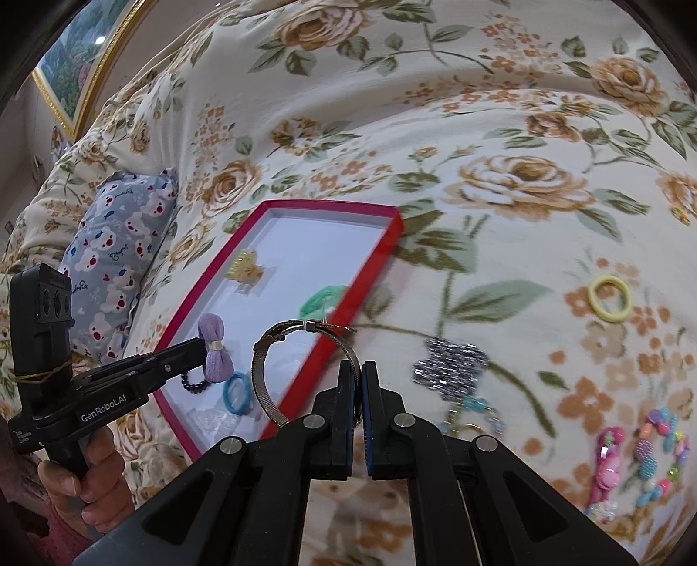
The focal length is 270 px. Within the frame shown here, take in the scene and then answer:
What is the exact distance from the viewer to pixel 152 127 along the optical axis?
0.472m

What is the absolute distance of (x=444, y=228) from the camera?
236 mm

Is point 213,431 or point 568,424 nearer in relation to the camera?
point 568,424

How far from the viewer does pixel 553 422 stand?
114 mm

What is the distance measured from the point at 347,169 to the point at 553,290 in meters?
0.320

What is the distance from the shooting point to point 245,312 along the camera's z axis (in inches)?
10.97

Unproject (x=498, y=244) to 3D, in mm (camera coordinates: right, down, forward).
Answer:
(122, -46, 200)

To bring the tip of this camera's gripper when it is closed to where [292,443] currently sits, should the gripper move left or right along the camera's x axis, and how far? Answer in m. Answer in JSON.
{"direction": "left", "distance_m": 0.019}

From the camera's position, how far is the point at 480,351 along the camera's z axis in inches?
6.46

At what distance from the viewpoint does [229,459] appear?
0.058m

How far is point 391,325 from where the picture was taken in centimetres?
20.6

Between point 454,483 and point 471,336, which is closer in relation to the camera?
point 454,483

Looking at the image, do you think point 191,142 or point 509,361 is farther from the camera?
point 191,142

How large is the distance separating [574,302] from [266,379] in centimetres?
25.7

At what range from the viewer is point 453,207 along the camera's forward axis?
24.3cm

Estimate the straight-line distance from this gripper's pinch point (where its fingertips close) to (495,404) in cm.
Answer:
9.1

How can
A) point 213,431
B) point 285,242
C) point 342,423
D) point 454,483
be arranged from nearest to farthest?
point 454,483
point 342,423
point 213,431
point 285,242

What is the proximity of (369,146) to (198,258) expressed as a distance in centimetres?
36.7

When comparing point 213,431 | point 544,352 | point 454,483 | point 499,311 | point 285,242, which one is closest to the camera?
point 454,483

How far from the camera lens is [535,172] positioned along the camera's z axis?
0.216m

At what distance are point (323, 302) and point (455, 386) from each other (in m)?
0.123

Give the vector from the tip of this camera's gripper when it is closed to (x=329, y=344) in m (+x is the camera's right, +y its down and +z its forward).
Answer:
(-0.020, -0.002, 0.073)

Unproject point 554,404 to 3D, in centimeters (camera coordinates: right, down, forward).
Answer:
(12.2, 6.4, 12.0)

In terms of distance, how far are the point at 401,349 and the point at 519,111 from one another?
393mm

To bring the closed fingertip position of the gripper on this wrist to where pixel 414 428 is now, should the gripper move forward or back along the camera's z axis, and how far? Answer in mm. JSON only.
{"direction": "back", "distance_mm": 55}

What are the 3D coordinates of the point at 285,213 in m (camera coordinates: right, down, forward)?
(-0.094, -0.117, 0.347)

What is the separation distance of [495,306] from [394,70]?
1.386ft
